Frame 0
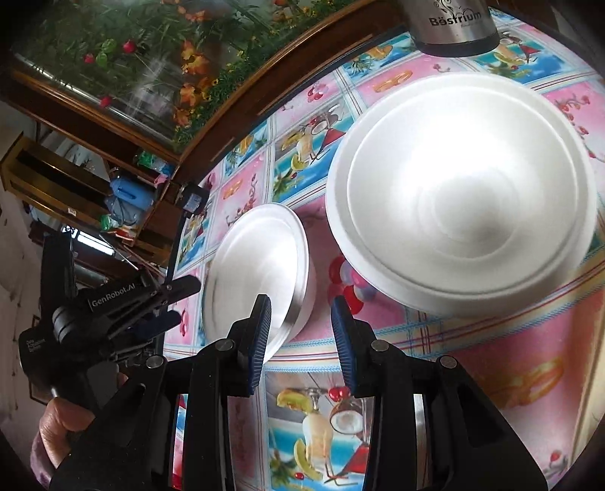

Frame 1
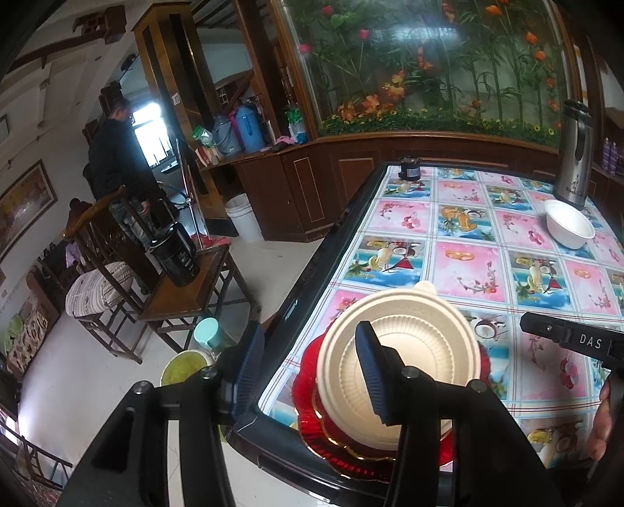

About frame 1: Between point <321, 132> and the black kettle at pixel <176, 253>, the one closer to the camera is the black kettle at pixel <176, 253>.
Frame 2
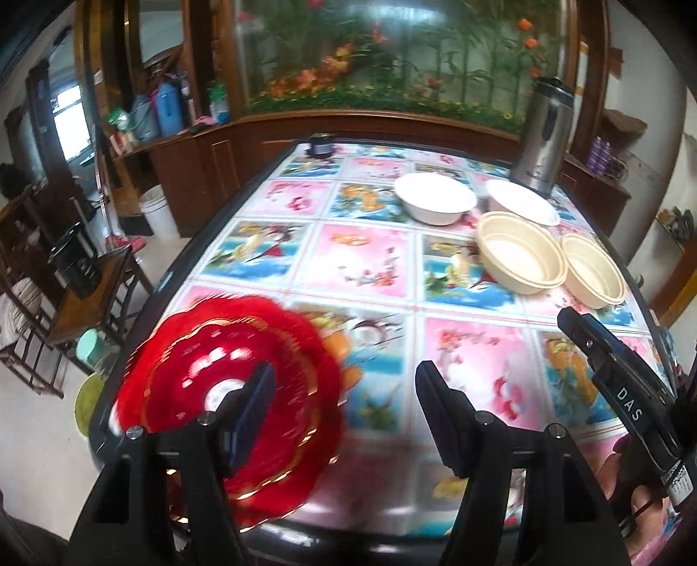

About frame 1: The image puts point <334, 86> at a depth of 1.180 m.
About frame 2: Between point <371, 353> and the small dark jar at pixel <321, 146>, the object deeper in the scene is the small dark jar at pixel <321, 146>.
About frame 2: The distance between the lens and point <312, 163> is 0.563 m.
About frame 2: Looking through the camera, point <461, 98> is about 1.004 m away.
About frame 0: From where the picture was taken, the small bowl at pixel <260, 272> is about 0.206 m away.
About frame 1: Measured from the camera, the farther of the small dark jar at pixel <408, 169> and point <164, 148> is point <164, 148>.
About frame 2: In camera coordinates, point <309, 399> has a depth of 0.181 m.
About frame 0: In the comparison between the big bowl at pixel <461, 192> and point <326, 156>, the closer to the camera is the big bowl at pixel <461, 192>.
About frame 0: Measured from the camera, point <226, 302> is 0.203 m away.
